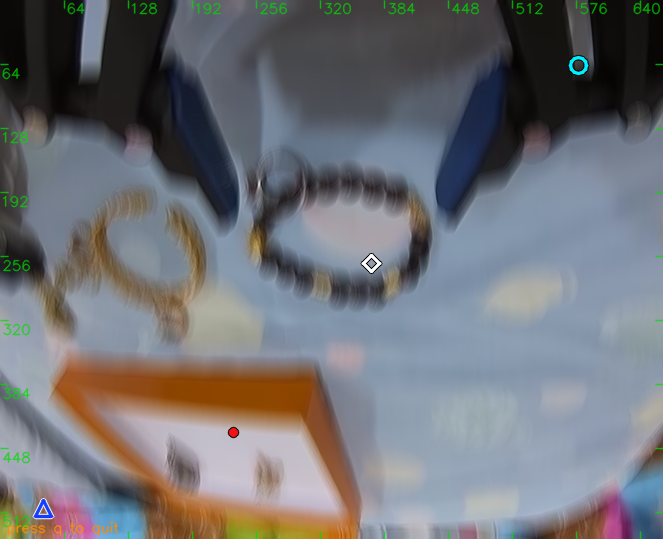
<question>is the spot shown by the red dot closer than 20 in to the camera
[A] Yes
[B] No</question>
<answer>[A]</answer>
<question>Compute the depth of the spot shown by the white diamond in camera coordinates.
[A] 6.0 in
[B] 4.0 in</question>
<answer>[A]</answer>
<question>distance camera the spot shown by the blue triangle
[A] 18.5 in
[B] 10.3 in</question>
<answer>[A]</answer>
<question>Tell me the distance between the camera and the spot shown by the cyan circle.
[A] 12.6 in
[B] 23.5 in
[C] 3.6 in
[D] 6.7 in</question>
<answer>[C]</answer>
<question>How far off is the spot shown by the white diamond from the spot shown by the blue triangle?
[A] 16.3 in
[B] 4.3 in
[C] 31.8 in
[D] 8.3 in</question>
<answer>[C]</answer>
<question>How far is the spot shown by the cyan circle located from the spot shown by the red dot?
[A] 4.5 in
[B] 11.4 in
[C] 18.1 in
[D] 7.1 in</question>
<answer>[B]</answer>
